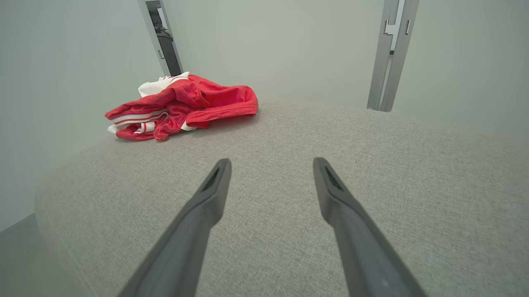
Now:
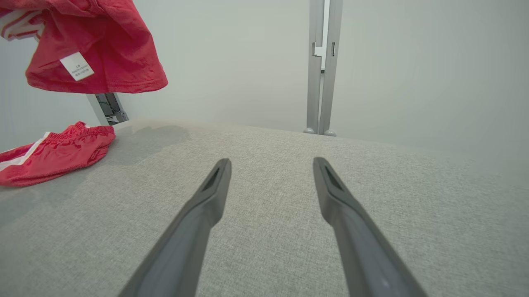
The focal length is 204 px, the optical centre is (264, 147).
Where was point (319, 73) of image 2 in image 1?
[388, 54]
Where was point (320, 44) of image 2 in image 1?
[392, 22]
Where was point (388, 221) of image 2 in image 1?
[472, 184]
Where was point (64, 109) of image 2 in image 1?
[145, 82]
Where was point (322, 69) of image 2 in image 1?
[392, 49]
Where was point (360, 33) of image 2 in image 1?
[439, 12]
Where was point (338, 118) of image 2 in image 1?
[402, 100]
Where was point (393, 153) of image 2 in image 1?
[472, 132]
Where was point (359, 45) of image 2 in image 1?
[436, 25]
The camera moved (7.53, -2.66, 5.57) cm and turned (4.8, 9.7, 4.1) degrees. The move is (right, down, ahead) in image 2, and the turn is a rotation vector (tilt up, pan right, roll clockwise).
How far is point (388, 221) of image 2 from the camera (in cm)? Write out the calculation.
In image 1: (472, 184)
Lens distortion: too large to triangulate
Depth ≈ 19.4 cm
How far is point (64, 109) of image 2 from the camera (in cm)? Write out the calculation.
In image 1: (145, 82)
Lens distortion: too large to triangulate
Depth ≈ 72.4 cm
